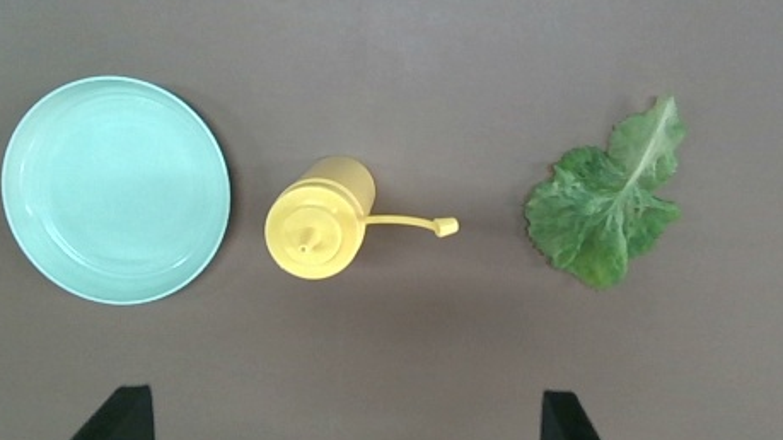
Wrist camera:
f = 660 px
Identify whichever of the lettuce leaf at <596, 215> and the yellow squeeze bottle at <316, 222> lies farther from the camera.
lettuce leaf
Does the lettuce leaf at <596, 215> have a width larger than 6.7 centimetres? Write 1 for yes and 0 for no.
1
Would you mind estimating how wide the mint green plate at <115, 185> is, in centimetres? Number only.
19.6
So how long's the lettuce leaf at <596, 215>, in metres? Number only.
0.164
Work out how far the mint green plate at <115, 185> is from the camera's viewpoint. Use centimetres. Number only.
57.9
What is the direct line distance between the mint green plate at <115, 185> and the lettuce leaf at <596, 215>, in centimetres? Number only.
41.9
